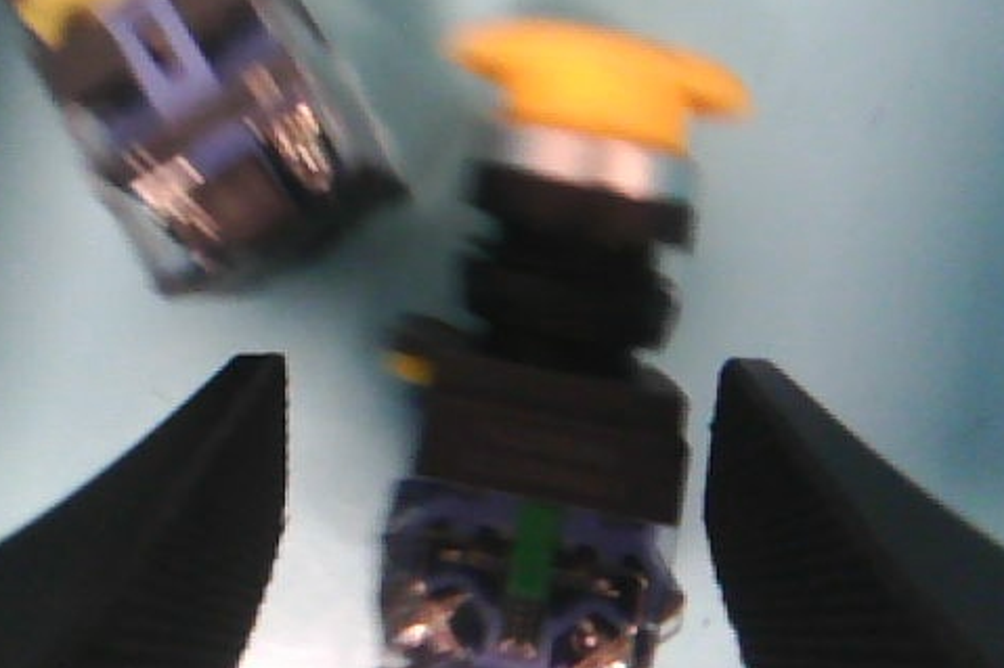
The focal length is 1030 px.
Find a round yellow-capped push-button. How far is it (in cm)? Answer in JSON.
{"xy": [575, 76], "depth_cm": 13.1}
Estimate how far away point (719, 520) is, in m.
0.112
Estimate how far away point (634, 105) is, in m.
0.131
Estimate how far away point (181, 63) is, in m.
0.126
